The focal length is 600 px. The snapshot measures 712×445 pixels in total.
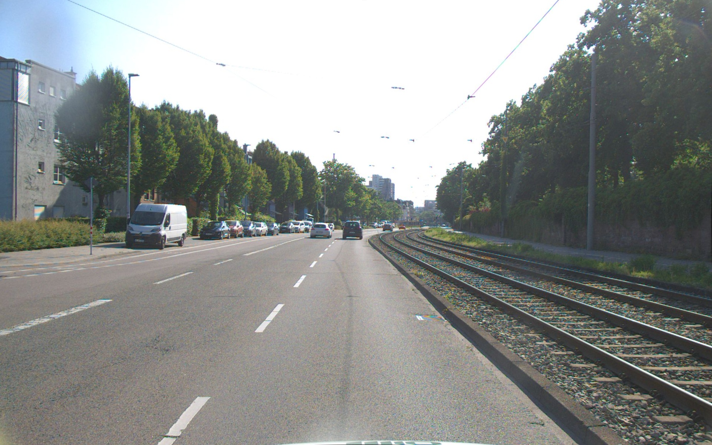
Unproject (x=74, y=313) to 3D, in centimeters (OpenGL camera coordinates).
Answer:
(-476, -149, -991)

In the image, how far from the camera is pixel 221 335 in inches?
320

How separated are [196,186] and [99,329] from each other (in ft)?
150

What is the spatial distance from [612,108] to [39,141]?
3695 centimetres

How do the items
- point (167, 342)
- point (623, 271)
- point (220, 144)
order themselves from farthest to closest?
point (220, 144)
point (623, 271)
point (167, 342)

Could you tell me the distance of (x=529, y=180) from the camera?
61.5 meters

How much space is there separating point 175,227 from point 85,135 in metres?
7.75

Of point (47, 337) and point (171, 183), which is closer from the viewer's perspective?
point (47, 337)

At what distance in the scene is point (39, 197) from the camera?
133 feet

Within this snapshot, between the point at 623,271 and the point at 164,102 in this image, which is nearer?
the point at 623,271

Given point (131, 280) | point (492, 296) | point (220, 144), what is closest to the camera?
point (492, 296)

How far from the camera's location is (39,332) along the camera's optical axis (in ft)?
26.9

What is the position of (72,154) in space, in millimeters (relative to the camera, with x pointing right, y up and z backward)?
(-18385, 3915, -38043)

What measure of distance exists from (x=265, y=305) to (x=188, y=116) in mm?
45933

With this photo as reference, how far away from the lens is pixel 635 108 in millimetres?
34771

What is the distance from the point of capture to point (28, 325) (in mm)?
8794

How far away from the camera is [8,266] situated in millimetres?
21892

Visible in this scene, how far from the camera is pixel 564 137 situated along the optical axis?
3772 centimetres

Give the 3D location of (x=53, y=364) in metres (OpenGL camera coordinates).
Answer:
(-3.31, -1.49, -6.42)

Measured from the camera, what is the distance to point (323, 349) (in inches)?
288

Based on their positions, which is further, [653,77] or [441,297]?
[653,77]

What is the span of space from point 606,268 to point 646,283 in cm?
289

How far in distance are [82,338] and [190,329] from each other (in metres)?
1.43
